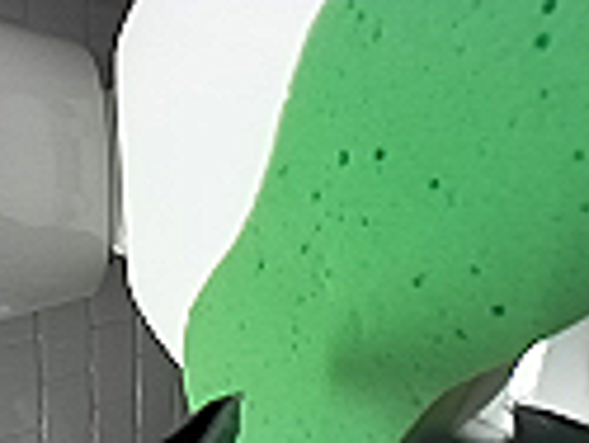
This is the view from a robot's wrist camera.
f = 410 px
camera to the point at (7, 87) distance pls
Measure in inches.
Depth: 15.0 inches.

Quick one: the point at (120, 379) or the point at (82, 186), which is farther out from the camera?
That would be the point at (120, 379).

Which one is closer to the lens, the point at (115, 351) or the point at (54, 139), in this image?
I'd say the point at (54, 139).

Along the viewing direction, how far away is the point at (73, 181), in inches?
16.2 inches.

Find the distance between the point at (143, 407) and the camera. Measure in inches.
Roughly 31.0 inches from the viewpoint.

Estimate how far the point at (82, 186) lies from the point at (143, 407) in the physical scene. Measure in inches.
21.4 inches

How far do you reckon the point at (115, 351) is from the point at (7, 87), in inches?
The distance is about 19.9 inches.

